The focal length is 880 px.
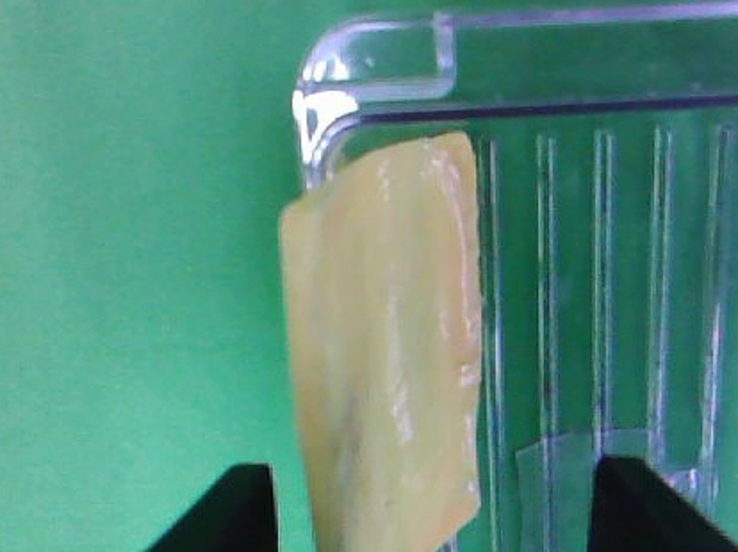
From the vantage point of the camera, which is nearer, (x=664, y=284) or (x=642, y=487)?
(x=642, y=487)

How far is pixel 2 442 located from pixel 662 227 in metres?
0.142

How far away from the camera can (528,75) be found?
0.163 meters

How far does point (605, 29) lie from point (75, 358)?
0.123 metres

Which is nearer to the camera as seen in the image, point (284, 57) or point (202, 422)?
point (284, 57)

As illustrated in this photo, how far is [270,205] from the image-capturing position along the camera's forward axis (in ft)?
0.569

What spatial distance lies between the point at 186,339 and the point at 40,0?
0.068m

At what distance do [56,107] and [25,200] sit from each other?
0.063 ft

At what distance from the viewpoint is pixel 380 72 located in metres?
0.126

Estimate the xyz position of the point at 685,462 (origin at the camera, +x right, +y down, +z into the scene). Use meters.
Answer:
(0.067, 0.039, 0.182)

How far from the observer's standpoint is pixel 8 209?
177mm

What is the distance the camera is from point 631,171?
0.166 m

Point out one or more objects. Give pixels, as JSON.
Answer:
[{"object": "cheese", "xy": [387, 421]}]

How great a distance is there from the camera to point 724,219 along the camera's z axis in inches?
6.60

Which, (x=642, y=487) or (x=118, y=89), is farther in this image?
(x=118, y=89)

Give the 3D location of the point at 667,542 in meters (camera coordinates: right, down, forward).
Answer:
(0.031, 0.028, 0.090)

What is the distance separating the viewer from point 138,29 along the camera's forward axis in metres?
0.166

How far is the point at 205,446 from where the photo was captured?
0.188 meters
